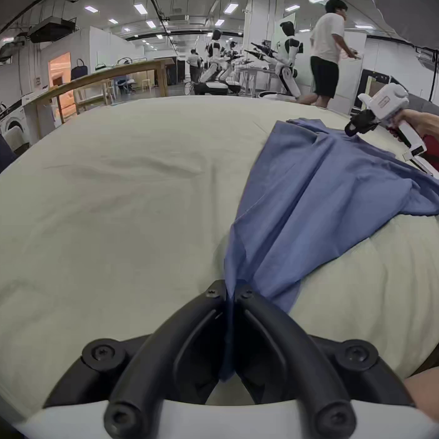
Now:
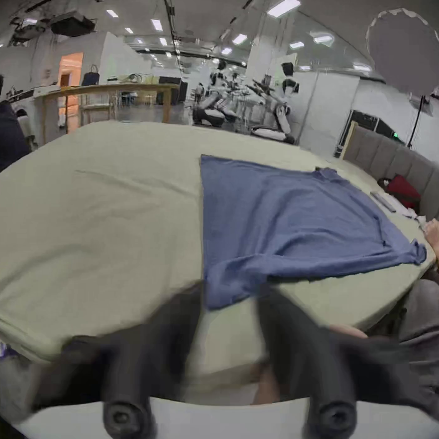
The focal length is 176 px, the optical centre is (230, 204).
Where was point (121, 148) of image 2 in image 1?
[103, 130]
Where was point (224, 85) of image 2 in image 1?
[223, 56]
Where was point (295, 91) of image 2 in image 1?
[300, 51]
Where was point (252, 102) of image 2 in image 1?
[255, 69]
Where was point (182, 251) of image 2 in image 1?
[160, 283]
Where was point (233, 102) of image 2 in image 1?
[235, 72]
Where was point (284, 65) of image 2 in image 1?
[283, 25]
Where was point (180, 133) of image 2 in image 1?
[176, 103]
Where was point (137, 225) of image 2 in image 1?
[94, 234]
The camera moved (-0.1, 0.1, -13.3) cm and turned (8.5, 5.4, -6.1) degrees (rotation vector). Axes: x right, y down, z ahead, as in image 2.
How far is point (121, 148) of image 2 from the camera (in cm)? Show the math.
Same point in image 1: (103, 130)
Lens distortion: too large to triangulate
Estimated depth ≈ 52.8 cm
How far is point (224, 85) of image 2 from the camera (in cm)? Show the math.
Same point in image 1: (223, 56)
Lens distortion: too large to triangulate
Estimated depth ≈ 319.4 cm
